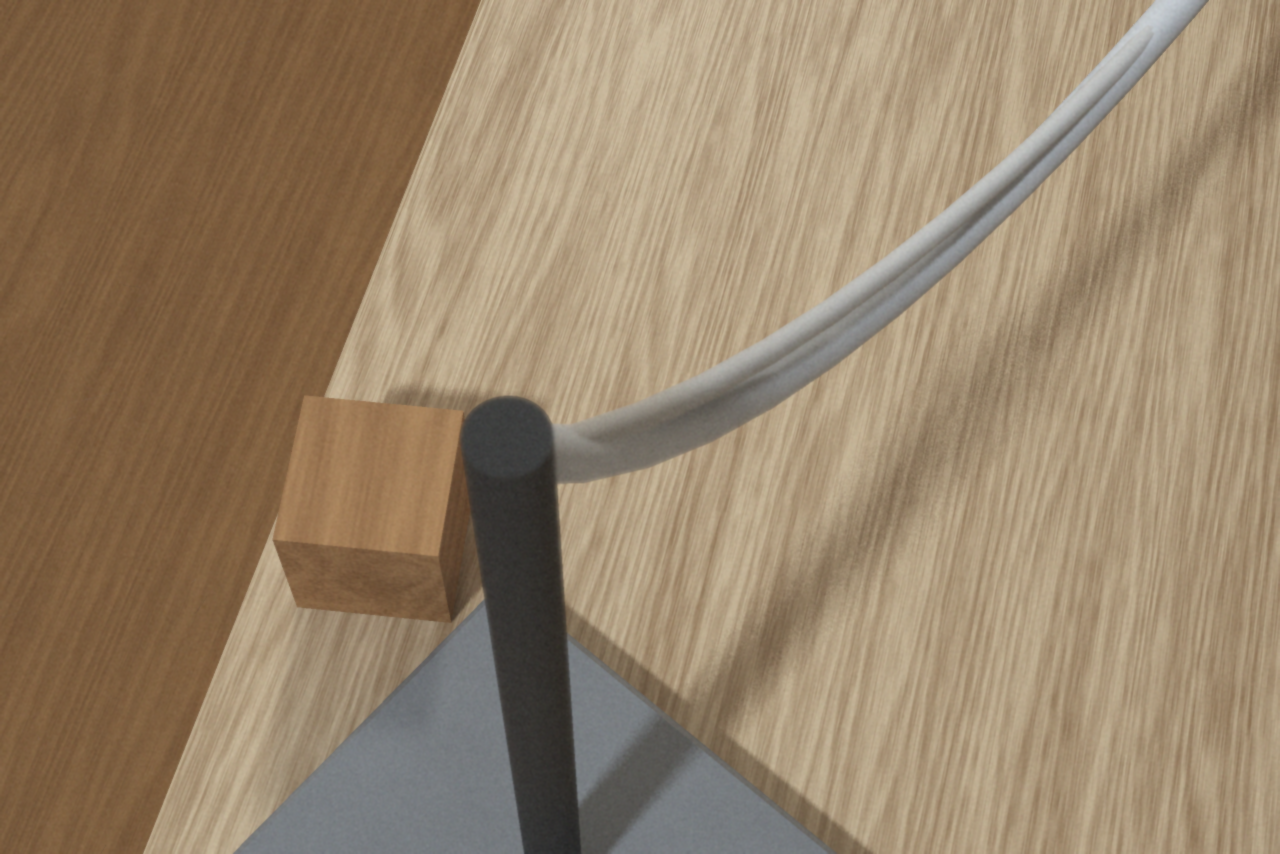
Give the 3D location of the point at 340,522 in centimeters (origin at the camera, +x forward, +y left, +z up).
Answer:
(47.7, 7.4, -2.4)

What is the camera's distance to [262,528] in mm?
1417

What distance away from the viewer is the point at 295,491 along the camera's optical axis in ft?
1.577

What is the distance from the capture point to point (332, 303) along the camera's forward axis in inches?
59.52

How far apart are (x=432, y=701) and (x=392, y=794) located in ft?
0.084

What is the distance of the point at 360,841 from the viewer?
464 mm

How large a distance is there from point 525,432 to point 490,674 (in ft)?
0.733

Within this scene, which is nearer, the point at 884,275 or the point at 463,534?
the point at 884,275

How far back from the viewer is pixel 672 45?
1.981 feet

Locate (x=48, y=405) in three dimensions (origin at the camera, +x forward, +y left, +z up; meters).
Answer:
(1.465, 0.449, 0.016)

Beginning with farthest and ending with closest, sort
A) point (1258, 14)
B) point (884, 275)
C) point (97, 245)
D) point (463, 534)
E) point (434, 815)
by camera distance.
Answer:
point (97, 245) > point (1258, 14) > point (463, 534) > point (434, 815) > point (884, 275)

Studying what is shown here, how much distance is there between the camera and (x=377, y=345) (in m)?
0.550

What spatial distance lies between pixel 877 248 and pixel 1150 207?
0.084 meters

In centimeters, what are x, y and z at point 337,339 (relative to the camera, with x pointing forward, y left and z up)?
(149.6, 23.4, 6.8)

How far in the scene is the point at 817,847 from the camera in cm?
46.4

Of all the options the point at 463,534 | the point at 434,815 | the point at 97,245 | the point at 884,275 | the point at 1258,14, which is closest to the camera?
the point at 884,275

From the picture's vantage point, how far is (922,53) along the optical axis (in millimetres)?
603

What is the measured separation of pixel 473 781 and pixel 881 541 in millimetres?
129

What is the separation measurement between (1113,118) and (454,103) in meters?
0.202

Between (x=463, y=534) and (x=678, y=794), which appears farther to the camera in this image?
(x=463, y=534)

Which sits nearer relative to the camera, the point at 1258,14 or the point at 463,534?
the point at 463,534

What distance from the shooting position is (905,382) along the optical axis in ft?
1.788

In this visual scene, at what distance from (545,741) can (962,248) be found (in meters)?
0.131
